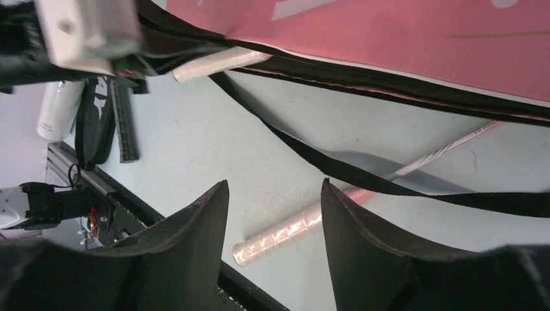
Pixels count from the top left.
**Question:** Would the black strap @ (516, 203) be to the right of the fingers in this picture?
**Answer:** Yep

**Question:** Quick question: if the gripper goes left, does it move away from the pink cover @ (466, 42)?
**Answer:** Yep

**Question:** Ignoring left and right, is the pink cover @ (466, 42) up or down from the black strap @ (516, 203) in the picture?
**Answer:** Up

